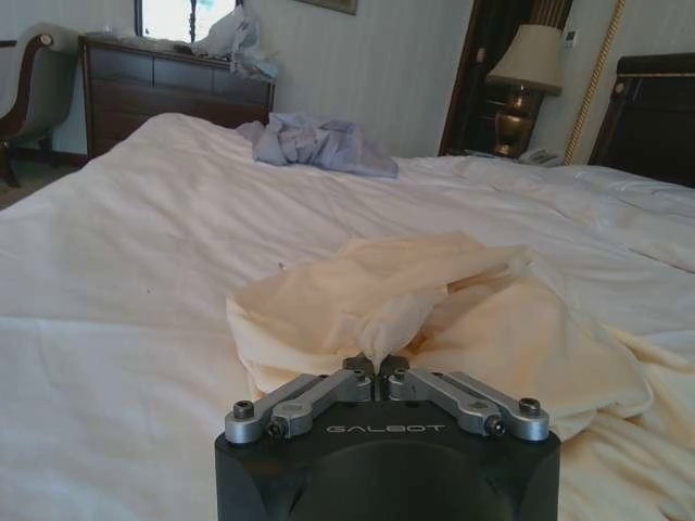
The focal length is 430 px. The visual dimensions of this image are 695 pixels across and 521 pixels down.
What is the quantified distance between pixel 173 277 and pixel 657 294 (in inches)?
24.47

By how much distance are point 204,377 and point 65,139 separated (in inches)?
138.94

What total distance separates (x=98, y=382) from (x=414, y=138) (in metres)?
3.73

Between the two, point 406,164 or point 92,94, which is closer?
point 406,164

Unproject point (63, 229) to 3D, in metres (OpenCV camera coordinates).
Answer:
(-0.294, -0.038, 0.436)

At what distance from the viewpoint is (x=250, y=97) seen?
2.83 m

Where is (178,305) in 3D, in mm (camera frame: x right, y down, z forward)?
(-141, 32, 351)

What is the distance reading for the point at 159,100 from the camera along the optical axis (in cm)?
270.3

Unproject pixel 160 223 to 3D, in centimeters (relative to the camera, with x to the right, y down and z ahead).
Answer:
(-23.3, -5.3, 52.3)

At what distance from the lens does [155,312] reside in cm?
33.5

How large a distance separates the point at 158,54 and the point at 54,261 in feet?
8.98

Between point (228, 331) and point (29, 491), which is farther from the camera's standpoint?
point (228, 331)

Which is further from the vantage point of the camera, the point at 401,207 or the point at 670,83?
the point at 670,83

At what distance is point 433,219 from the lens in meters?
0.79

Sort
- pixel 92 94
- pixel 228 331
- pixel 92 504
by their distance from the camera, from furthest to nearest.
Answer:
pixel 92 94 → pixel 228 331 → pixel 92 504

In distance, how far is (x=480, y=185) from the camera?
4.312 feet

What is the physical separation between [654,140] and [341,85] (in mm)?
2257

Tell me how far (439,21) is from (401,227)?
3.33 m

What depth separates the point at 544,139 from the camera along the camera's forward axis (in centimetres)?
257.9

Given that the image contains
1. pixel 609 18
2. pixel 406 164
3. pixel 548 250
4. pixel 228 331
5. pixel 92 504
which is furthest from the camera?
pixel 609 18

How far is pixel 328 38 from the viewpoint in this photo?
3241 millimetres

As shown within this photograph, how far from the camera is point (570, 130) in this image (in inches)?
94.15

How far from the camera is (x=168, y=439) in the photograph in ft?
0.75
